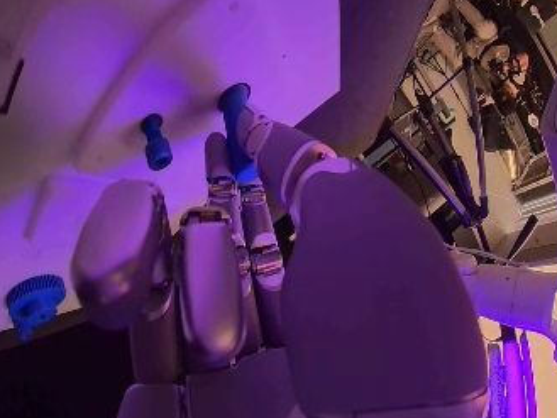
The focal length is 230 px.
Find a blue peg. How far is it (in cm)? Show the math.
Pixel: (158, 139)
Edges: (151, 114), (161, 170)
Apparent size = sqrt((161 - 151)**2 + (170 - 114)**2) = 57 px
Actual size ~ 2.4 cm
Depth = focal length * actual size / apparent size = 230 * 2.4 / 57 = 9.7 cm
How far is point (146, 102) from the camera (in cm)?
9.0
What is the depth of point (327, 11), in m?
0.123
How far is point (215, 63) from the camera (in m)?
0.103
